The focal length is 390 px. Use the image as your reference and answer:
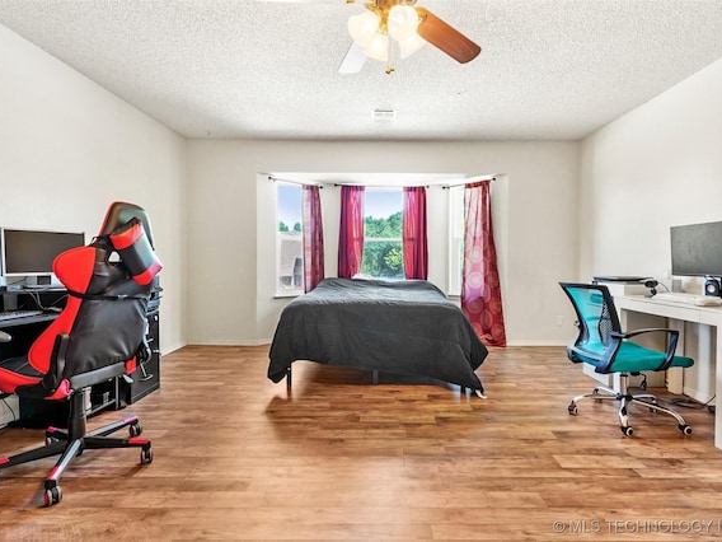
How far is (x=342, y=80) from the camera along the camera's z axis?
10.9ft

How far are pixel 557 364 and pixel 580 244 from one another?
1731 millimetres

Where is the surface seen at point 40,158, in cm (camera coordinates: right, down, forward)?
(-231, -81, 291)

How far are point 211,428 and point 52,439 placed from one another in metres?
0.83

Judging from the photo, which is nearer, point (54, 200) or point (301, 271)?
point (54, 200)

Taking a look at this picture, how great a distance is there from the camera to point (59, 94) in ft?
10.1

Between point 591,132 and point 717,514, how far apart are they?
13.6 feet

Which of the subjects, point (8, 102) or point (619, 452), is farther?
point (8, 102)

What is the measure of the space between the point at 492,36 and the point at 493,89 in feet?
2.81

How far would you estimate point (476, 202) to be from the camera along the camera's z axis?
513 centimetres

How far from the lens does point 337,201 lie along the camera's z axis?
5.62 metres

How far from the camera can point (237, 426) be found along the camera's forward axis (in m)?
2.57

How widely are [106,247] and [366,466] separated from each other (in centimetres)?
164

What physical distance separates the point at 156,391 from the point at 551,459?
9.79ft

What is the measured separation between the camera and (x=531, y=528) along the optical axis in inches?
60.9

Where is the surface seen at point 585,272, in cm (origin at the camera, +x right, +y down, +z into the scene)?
(280, 2, 469)

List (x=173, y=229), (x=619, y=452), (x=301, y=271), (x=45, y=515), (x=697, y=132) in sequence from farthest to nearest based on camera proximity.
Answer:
1. (x=301, y=271)
2. (x=173, y=229)
3. (x=697, y=132)
4. (x=619, y=452)
5. (x=45, y=515)

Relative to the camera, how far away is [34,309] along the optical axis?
2.45m

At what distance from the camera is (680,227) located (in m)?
2.94

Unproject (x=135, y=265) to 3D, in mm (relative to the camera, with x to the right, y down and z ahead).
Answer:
(-1037, -26, 1838)

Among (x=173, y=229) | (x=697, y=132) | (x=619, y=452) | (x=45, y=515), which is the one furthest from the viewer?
(x=173, y=229)

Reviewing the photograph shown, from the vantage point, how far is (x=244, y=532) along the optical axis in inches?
61.9

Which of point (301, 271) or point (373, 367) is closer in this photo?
point (373, 367)
